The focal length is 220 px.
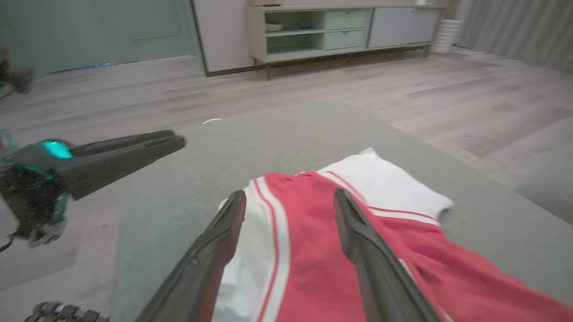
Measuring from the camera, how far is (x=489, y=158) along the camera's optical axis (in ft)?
3.11

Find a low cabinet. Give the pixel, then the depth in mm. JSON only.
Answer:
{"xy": [336, 31], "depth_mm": 1837}

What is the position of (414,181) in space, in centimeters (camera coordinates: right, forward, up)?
(15.8, 27.1, -0.4)

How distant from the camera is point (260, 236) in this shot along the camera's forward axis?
18.5 cm

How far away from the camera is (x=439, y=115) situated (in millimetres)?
1288

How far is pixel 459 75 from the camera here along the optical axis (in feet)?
6.28

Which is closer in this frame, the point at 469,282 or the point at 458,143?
the point at 469,282

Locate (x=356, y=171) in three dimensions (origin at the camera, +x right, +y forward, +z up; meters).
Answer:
(0.088, 0.280, 0.009)

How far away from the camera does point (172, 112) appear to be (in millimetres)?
1411

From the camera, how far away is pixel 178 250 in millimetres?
228

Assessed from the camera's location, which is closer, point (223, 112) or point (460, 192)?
point (460, 192)

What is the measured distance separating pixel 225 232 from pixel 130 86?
235.9 centimetres

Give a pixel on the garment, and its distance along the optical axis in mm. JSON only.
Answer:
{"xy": [304, 214], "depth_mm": 193}

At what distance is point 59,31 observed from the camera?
80.55 inches

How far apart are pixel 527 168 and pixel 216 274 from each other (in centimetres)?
133.4

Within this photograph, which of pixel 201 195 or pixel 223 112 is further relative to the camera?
pixel 223 112

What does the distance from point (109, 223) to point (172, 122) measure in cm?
75.8

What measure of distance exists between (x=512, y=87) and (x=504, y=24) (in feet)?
5.18

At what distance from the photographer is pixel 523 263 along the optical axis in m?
0.19
